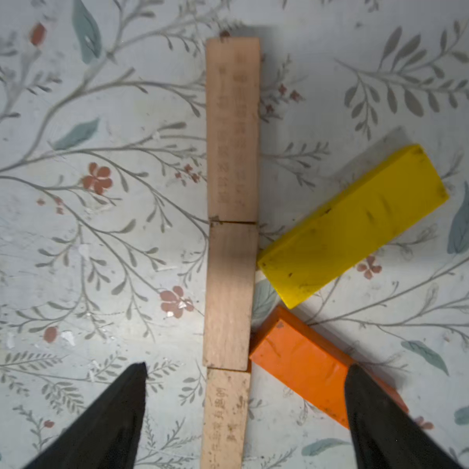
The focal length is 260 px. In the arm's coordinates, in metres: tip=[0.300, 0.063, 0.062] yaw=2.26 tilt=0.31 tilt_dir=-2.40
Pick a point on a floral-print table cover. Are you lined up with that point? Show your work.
Floral-print table cover: at (5, 244)
Spot straight below the gripper: (249, 320)
Gap right in the picture ≈ -0.139 m
Gap up in the picture ≈ 0.032 m
Picture right, in the arm's axes = (cos(yaw), sin(yaw)) = (cos(2.26), sin(2.26)) = (-0.636, 0.772)
Picture up, in the arm's axes = (-sin(yaw), cos(yaw)) = (-0.772, -0.636)
Move = gap right × picture right + gap up × picture up = -0.139 × (-0.636, 0.772) + 0.032 × (-0.772, -0.636) = (0.064, -0.128) m
Goal = tip + move = (0.300, 0.063) + (0.064, -0.128) = (0.364, -0.065) m
Length of the move = √(0.064² + (-0.128)²) = 0.143 m
Lined up (within 0.02 m)? 0.143 ≥ 0.02, so no
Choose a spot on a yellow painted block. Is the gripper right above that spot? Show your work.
Yellow painted block: at (350, 226)
Spot straight below the gripper: (249, 320)
Gap right in the picture ≈ 0.048 m
Gap up in the picture ≈ 0.047 m
Picture right, in the arm's axes = (cos(yaw), sin(yaw)) = (cos(2.26), sin(2.26)) = (-0.636, 0.772)
Picture up, in the arm's axes = (-sin(yaw), cos(yaw)) = (-0.772, -0.636)
Move = gap right × picture right + gap up × picture up = 0.048 × (-0.636, 0.772) + 0.047 × (-0.772, -0.636) = (-0.067, 0.007) m
Goal = tip + move = (0.300, 0.063) + (-0.067, 0.007) = (0.233, 0.070) m
Length of the move = √((-0.067)² + 0.007²) = 0.067 m
Lined up (within 0.02 m)? 0.067 ≥ 0.02, so no
